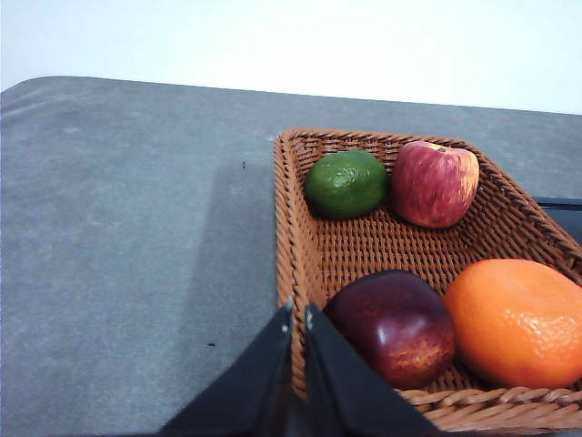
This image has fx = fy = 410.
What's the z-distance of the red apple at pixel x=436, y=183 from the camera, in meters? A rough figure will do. 0.33
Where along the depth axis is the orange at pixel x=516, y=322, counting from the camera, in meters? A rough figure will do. 0.21
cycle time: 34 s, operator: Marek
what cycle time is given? 34 s
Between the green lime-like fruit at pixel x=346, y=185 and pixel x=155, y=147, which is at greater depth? pixel x=155, y=147
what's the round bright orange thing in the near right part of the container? An orange-coloured fruit, likely an orange
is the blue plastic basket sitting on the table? There's a basket on the table, but it's brown and woven, not blue plastic.
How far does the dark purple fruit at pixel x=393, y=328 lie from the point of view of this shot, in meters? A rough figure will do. 0.19
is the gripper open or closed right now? It looks nearly closed, with just a small gap between the fingertips.
